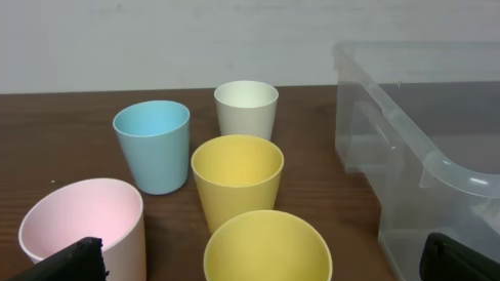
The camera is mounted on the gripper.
In the real world, the longest dimension of the light blue cup near (150, 124) is about 9.8 centimeters.
The light blue cup near (150, 124) lies at roughly 36.3 centimeters from the camera.
Checking the pink cup near (93, 209) against the yellow cup near (237, 161), the one with less depth is the pink cup.
In the real scene, the yellow cup near (237, 161) and the light blue cup near (150, 124) are separated by 11.4 centimeters, point to point.
The physical width of the light blue cup near (150, 124) comes out to 6.6 centimeters.
